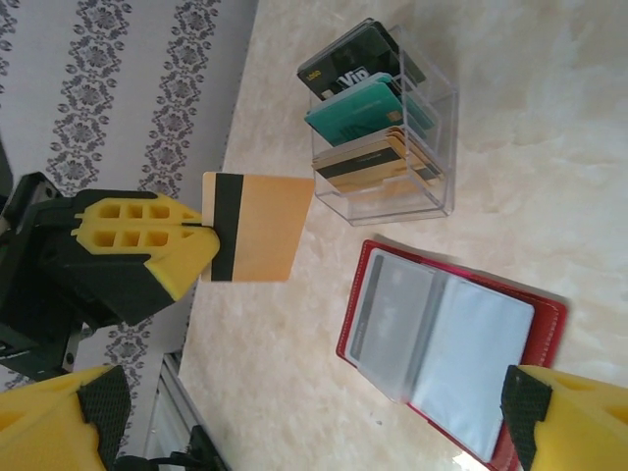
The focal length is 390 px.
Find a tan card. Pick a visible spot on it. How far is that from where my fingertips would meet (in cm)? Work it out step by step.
Where the fingertips would meet: pixel (316, 385), depth ~ 9.3 cm
Tan card: pixel (266, 229), depth ~ 20.6 cm
Forward = object depth - fingertip depth = 20.6 - 9.3 = 11.3 cm
Right of the fingertips ~ -2.6 cm
Down from the fingertips ~ -4.1 cm
Distance = sqrt(forward**2 + right**2 + down**2) = sqrt(11.3**2 + (-2.6)**2 + (-4.1)**2) = 12.3 cm
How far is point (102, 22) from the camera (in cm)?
59.0
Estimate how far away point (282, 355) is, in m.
0.415
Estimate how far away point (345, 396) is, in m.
0.327
